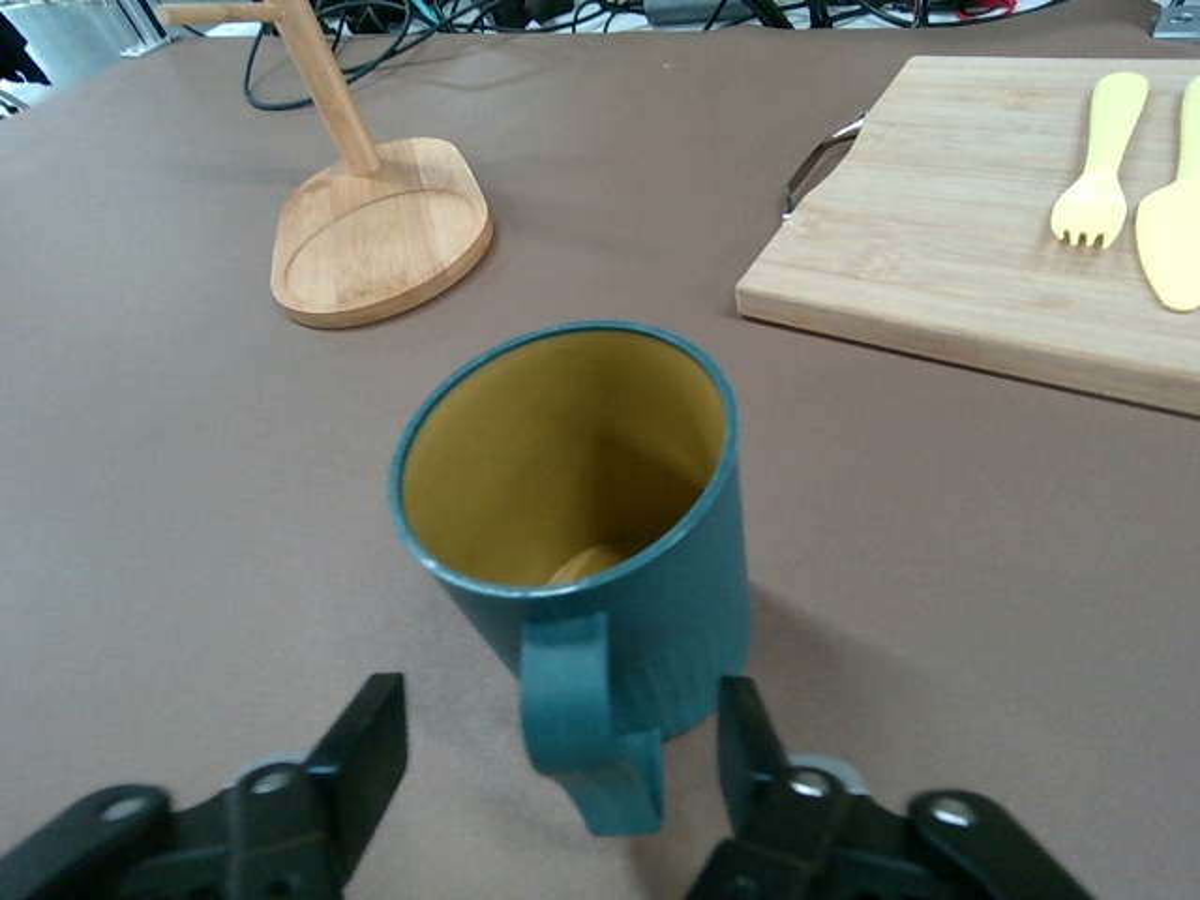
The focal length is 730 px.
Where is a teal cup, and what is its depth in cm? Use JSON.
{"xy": [565, 477], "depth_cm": 22.9}
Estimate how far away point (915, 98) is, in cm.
40.0
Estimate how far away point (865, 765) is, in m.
0.197
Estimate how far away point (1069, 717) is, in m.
0.195
